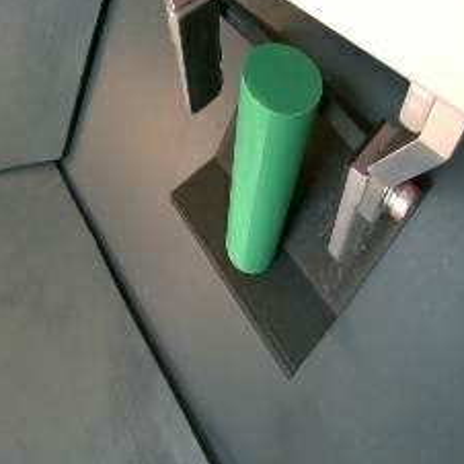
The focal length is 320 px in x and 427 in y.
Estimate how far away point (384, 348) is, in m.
0.186
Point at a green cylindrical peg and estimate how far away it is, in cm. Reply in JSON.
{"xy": [282, 89], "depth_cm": 12.2}
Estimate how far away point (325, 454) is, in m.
0.212
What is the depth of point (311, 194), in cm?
19.6
